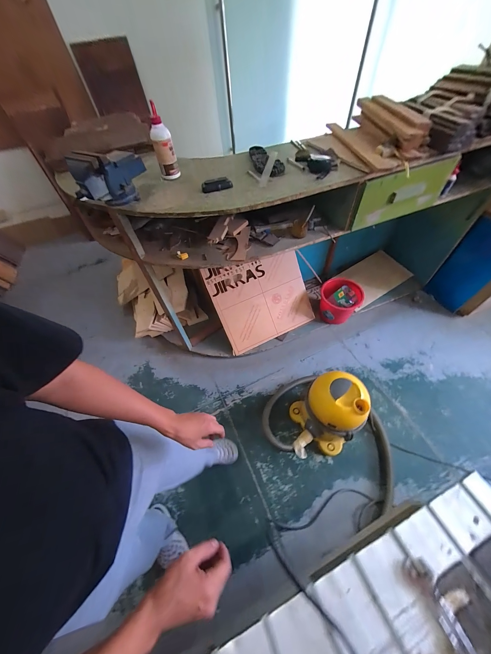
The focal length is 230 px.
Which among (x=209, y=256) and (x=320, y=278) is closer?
(x=209, y=256)

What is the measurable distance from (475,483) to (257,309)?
1.22 meters

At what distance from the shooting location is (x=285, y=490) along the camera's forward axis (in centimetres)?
113.9

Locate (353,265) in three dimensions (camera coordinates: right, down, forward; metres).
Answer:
(0.901, -0.518, 1.912)

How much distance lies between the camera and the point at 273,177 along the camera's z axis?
2.888 ft

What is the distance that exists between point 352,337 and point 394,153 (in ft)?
3.50

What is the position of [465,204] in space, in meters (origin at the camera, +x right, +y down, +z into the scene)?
(1.289, -0.715, 1.339)

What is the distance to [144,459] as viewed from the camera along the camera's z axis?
559 millimetres

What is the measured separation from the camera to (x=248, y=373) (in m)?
1.51

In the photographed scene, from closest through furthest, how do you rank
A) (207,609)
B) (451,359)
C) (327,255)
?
(207,609) < (451,359) < (327,255)

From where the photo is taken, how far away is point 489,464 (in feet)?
3.74

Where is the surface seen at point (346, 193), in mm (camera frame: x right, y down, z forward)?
(416, -550, 941)

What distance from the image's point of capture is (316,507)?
3.566 ft

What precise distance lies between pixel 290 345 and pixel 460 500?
1113 mm

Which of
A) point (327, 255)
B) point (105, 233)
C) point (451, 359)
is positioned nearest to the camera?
point (105, 233)

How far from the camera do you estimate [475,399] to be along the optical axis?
4.368 ft

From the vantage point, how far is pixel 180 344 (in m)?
1.63

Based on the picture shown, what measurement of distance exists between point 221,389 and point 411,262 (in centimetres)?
171.0

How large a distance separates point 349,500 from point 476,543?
0.74m

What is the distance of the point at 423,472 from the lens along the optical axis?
112.9cm

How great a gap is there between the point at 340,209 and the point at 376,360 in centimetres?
100.4

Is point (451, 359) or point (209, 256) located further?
point (451, 359)

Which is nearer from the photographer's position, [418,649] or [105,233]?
[418,649]
